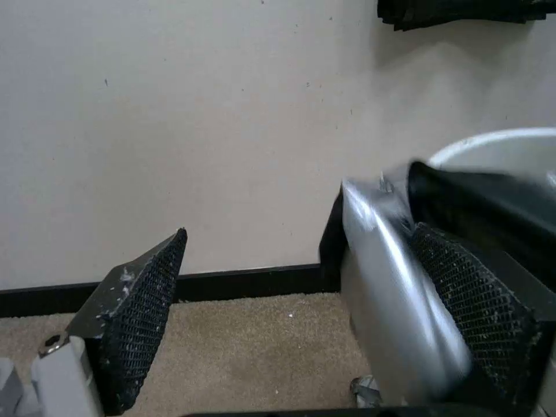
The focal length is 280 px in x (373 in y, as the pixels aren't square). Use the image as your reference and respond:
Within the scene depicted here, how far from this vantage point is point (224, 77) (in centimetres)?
46.6

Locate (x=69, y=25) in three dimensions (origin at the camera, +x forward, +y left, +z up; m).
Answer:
(0.433, 0.325, 0.220)

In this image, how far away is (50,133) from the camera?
1.598 ft

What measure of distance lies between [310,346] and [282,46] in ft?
1.306

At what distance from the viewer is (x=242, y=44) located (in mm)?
449

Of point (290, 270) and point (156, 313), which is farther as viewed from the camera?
point (290, 270)

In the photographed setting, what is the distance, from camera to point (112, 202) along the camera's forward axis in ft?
1.757

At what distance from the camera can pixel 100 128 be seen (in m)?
0.488

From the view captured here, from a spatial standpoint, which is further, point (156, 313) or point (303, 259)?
point (303, 259)

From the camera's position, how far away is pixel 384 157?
0.522 m

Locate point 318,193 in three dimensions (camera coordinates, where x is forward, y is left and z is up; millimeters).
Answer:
(543, -78, 28)

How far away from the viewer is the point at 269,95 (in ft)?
1.569

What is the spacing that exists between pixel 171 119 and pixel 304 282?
358 millimetres

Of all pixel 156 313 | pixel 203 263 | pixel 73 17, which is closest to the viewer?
pixel 156 313

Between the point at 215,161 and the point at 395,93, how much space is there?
0.329 metres

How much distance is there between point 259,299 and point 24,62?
0.518 meters

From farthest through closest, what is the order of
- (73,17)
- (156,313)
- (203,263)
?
(203,263)
(73,17)
(156,313)

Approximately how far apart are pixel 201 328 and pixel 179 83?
0.352m

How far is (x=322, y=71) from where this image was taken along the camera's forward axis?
46.7 centimetres

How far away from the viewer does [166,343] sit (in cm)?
54.6

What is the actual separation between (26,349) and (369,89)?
75.1 centimetres

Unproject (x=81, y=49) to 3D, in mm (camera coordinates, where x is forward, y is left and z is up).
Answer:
(445, 315, 196)
